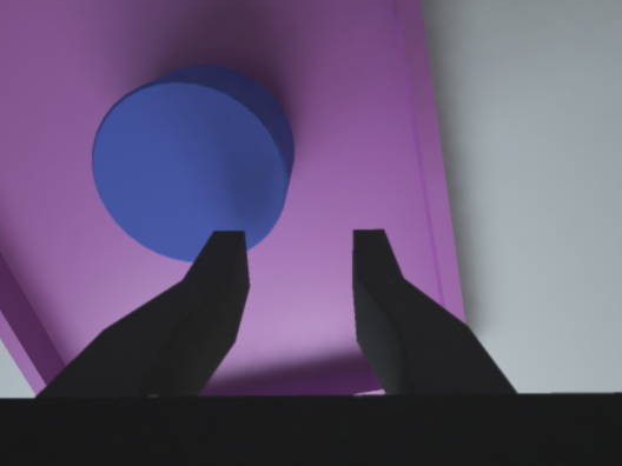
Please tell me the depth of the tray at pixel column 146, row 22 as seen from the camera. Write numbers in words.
six inches
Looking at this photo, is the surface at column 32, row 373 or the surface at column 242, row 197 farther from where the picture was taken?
the surface at column 32, row 373
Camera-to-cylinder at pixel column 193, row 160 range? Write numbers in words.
six inches
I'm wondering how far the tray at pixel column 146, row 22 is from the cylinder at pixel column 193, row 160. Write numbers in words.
two inches
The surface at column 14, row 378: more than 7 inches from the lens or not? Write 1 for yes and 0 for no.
1
